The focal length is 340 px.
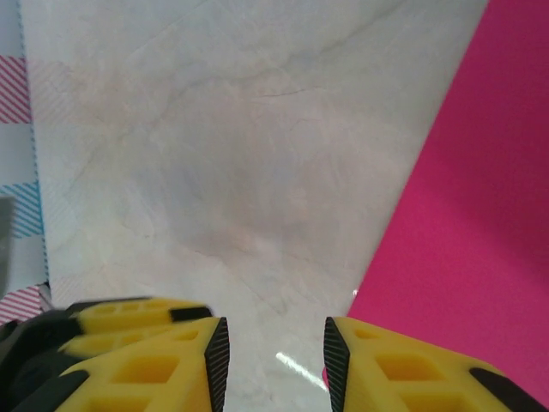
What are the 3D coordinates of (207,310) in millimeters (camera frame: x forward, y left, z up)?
(177, 33, -54)

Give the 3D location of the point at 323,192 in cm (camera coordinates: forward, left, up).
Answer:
(17.5, -2.8, 0.8)

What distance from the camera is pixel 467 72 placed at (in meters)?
0.126

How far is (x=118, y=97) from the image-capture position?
0.289 m

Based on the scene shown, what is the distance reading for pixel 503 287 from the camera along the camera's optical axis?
131 mm

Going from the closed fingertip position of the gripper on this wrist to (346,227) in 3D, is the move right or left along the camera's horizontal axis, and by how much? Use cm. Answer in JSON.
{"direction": "right", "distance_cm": 3.7}

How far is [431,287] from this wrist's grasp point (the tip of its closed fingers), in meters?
0.090

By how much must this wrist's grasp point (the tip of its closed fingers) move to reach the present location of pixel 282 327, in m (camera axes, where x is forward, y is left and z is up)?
(0.119, -0.006, -0.040)

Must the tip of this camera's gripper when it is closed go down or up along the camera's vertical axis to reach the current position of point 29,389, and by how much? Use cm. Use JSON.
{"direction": "down", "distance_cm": 2.6}

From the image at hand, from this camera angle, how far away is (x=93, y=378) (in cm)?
6.1

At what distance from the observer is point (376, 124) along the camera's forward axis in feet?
0.498

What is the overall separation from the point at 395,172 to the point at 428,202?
0.019m

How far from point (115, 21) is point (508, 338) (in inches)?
13.05

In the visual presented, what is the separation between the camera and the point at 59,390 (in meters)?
0.058

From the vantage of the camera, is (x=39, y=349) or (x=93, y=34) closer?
(x=39, y=349)

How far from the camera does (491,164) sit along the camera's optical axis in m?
0.126

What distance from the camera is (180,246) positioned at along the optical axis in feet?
0.881

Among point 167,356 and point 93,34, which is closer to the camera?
point 167,356

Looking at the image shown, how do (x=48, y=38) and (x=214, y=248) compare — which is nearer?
(x=214, y=248)

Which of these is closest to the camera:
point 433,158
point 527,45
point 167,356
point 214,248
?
point 167,356

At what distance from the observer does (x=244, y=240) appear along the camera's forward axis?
0.220m

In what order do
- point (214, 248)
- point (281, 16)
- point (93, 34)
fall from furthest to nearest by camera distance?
point (93, 34)
point (214, 248)
point (281, 16)

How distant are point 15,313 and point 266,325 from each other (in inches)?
19.94

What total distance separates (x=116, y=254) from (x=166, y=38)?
219mm

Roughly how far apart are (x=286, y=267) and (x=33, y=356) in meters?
0.127

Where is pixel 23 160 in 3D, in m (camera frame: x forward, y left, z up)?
(0.461, 0.341, 0.064)

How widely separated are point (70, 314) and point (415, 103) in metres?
0.183
